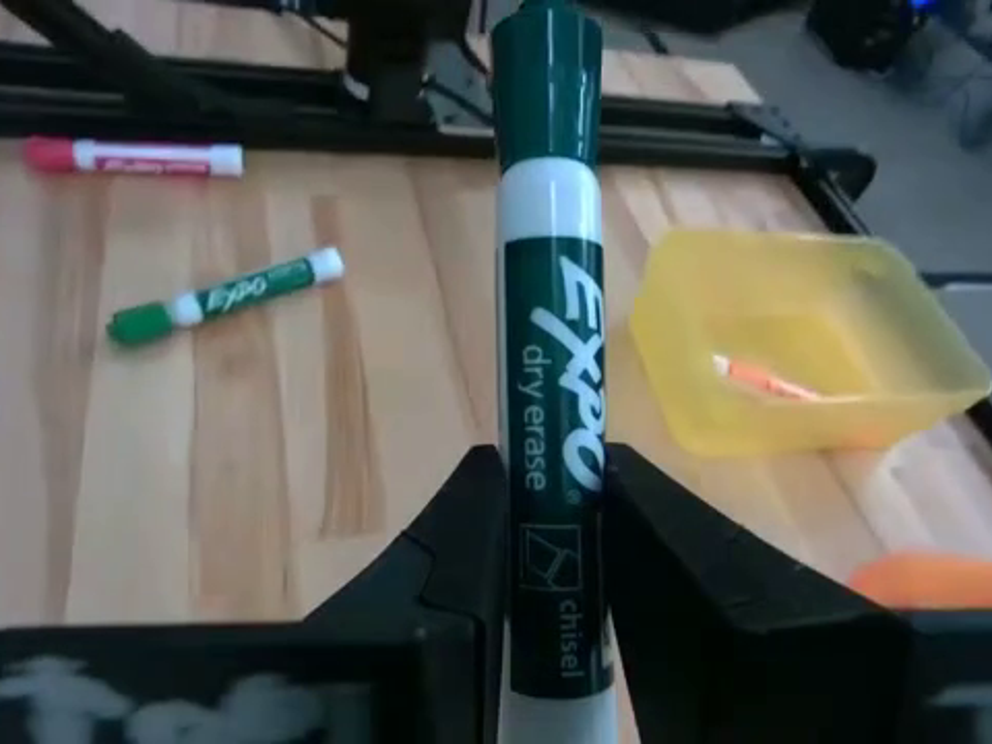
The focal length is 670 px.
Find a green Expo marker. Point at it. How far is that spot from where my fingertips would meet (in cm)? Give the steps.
Where the fingertips would meet: pixel (564, 481), depth ≈ 10.9 cm
Green Expo marker: pixel (550, 311), depth ≈ 9.4 cm
Ahead = object depth - fingertip depth = 9.4 - 10.9 = -1.5 cm
Right of the fingertips ≈ -0.3 cm
Down from the fingertips ≈ -2.6 cm
Distance = √(ahead² + right² + down²) = √((-1.5)² + (-0.3)² + (-2.6)²) = 3.0 cm
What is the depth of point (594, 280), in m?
0.096
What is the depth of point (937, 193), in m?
2.516
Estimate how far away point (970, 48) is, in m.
3.030
